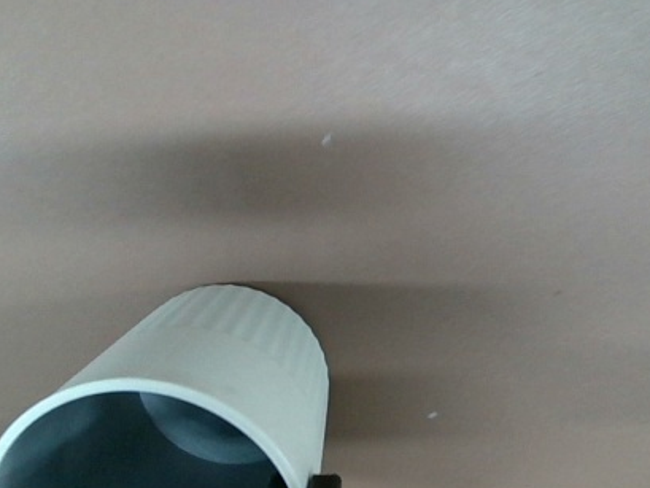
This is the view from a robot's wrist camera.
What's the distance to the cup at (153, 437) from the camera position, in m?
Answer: In camera coordinates, the cup at (153, 437) has a depth of 0.227 meters.
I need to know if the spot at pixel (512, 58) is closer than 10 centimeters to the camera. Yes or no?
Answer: no
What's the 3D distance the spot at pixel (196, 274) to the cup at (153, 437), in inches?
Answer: The actual distance between the spot at pixel (196, 274) and the cup at (153, 437) is close to 2.5 inches.
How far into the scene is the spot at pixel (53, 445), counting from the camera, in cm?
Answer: The camera is separated from the spot at pixel (53, 445) by 17.0 centimeters.
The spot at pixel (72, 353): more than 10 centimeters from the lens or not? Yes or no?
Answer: yes
